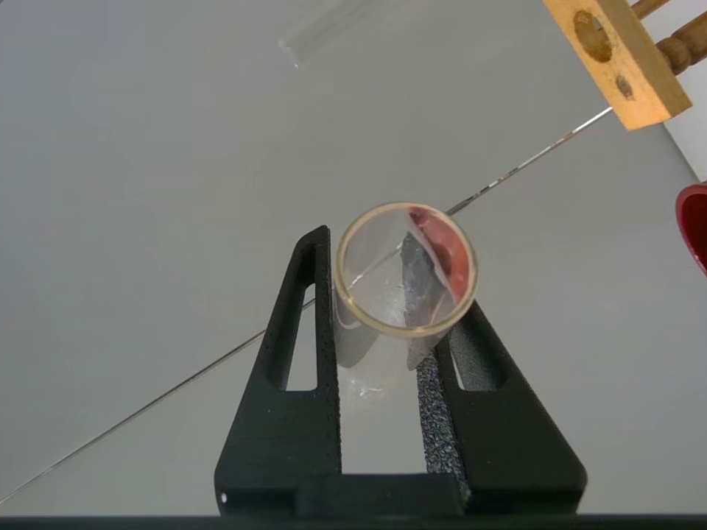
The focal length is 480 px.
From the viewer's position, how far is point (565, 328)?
417 millimetres

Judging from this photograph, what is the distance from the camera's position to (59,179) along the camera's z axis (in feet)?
1.485

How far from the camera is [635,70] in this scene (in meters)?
0.176

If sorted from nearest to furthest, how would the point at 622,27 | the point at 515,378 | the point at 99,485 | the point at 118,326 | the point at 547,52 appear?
the point at 515,378, the point at 622,27, the point at 547,52, the point at 118,326, the point at 99,485

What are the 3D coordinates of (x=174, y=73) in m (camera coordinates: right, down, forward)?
(-0.162, -0.174, 0.419)

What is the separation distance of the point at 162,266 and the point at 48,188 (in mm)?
140

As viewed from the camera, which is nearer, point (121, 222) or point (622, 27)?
point (622, 27)

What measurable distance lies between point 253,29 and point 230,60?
0.109 ft

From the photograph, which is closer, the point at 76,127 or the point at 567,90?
the point at 567,90

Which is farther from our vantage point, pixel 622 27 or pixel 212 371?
pixel 212 371

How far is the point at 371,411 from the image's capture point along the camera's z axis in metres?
0.453

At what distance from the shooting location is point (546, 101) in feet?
1.260

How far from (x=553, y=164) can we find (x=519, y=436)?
362 mm

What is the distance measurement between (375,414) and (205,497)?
0.217 m

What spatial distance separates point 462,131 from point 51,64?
385mm

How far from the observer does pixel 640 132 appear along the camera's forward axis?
38.1cm

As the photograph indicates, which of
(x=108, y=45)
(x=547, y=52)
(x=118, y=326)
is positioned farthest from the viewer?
(x=118, y=326)

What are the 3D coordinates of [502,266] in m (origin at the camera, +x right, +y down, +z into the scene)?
(0.127, 0.001, 0.413)

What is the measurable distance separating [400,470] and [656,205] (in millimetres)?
324

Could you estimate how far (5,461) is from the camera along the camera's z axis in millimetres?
526

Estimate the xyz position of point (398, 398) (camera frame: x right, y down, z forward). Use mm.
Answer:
(42, 125, 447)

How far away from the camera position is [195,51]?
0.413 meters

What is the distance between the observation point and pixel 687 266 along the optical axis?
39.5cm
